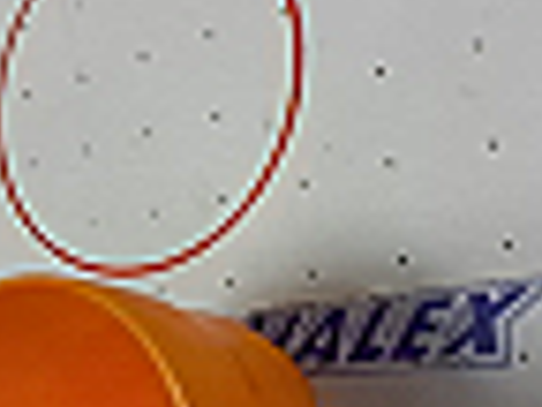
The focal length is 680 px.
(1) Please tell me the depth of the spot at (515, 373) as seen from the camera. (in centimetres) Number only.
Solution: 15.5
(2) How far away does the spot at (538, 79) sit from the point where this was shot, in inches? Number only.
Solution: 6.3
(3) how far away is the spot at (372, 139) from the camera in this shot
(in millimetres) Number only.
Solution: 180
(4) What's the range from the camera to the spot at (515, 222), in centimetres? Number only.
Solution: 15.9
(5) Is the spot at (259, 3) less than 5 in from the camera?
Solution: No.
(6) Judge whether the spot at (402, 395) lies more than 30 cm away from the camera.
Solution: No.
